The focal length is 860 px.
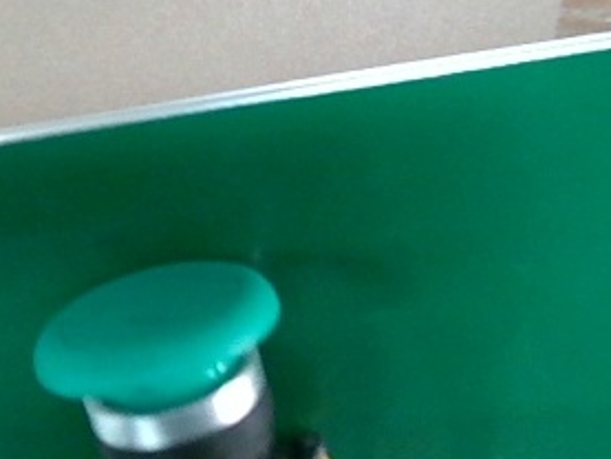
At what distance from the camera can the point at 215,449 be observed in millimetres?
141

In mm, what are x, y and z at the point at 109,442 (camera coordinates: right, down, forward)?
(-33, 36, 143)

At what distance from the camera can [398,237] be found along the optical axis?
0.15m

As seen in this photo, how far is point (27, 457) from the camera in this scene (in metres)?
0.16

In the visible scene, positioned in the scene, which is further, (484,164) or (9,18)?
(9,18)

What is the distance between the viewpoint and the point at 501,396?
0.16m

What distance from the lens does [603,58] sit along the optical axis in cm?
14.6

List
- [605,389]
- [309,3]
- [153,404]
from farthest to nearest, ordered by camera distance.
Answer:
[309,3], [605,389], [153,404]

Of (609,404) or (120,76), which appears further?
(120,76)

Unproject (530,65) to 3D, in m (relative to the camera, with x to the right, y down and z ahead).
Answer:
(0.039, -0.028, 0.146)

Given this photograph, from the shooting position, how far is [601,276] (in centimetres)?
15.5

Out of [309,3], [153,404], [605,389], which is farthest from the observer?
[309,3]

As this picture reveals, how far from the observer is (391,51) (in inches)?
8.45

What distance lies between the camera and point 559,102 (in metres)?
0.15

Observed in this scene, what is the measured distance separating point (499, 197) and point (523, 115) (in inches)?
0.59

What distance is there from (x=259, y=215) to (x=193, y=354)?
1.09 inches

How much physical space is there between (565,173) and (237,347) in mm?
66

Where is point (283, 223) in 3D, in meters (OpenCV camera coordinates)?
(-0.004, -0.001, 0.152)

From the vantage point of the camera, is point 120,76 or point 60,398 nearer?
point 60,398

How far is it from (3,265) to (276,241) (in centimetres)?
4.8

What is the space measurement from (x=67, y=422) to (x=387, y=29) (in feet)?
0.39

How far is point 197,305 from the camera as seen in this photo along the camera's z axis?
14.7cm

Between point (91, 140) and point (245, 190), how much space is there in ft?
0.09
